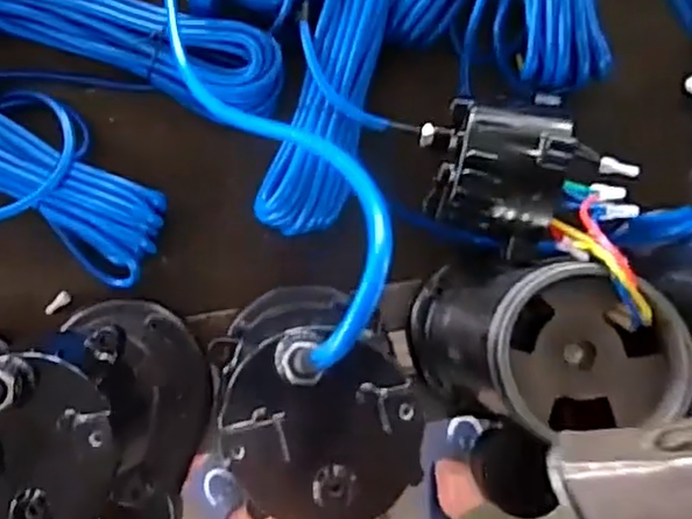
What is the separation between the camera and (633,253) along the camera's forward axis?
542 mm

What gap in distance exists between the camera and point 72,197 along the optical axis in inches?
19.60

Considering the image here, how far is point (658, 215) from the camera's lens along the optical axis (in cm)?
52.7

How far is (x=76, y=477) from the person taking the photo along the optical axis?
1.008ft

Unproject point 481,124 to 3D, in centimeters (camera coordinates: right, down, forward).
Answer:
(7.8, -8.4, 44.9)

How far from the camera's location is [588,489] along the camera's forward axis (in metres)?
0.310

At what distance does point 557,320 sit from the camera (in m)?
0.401

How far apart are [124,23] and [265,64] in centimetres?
11.3

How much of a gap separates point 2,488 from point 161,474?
0.199 meters

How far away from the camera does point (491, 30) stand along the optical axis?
538 mm

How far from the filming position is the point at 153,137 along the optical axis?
1.792 ft

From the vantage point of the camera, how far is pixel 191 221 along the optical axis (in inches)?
22.01

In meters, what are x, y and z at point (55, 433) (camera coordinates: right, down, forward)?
(-0.127, 0.075, 0.305)

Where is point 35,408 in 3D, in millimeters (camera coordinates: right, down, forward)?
(-139, 66, 308)

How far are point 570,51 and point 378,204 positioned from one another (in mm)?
301
